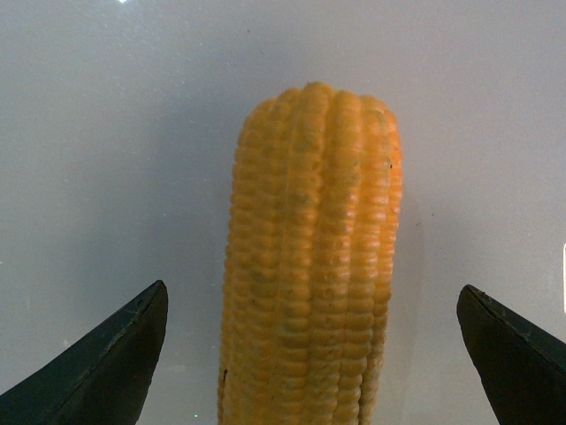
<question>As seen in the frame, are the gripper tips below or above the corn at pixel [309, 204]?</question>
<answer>below</answer>
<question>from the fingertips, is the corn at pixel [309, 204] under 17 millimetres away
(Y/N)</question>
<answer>N</answer>
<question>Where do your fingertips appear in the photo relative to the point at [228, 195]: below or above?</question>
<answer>below</answer>
